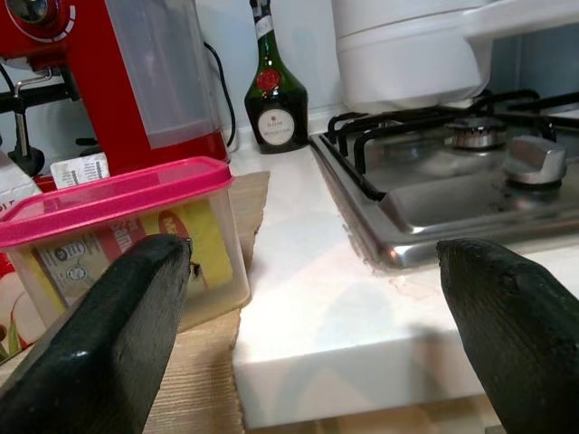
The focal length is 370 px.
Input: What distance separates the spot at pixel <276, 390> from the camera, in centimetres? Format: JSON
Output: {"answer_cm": 14.6}
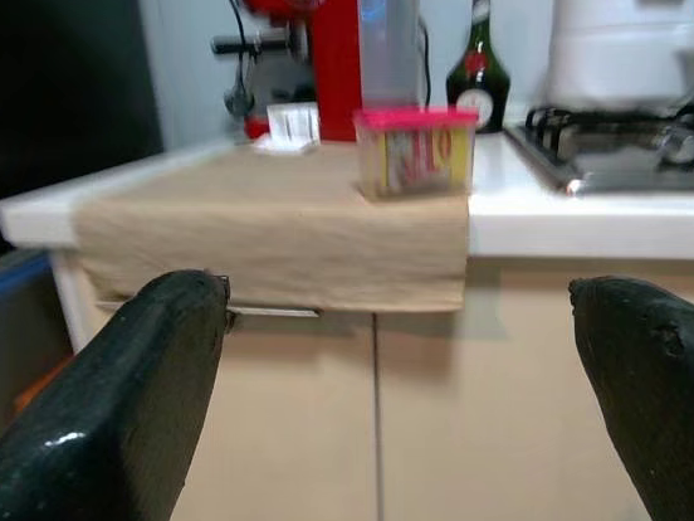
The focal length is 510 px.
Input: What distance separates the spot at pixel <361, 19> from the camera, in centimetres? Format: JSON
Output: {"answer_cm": 65.9}
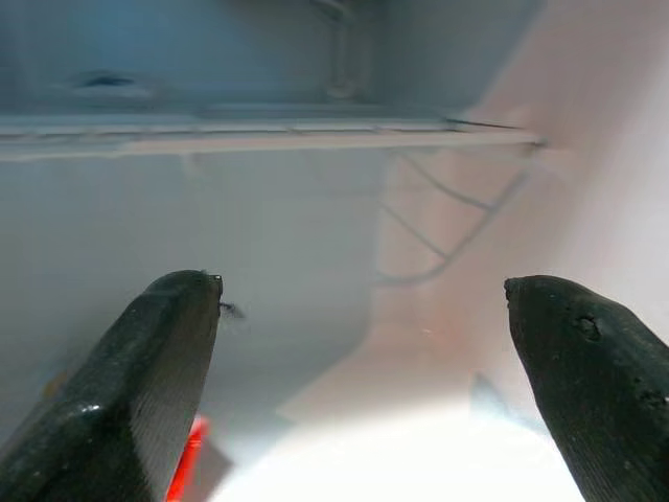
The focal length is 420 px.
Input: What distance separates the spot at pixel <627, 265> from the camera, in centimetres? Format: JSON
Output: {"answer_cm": 20.7}
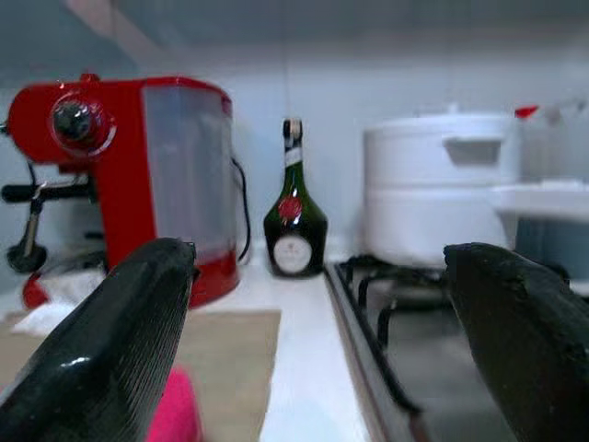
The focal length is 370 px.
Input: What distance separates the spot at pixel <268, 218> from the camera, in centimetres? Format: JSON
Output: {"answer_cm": 56.9}
